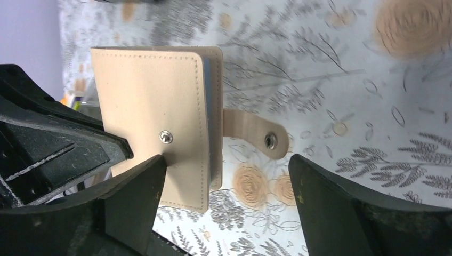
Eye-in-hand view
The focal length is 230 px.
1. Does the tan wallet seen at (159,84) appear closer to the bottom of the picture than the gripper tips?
No.
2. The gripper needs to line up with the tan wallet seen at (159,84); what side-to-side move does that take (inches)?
That's 1.5 in to the left.
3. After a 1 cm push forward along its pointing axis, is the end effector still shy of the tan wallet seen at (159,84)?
yes
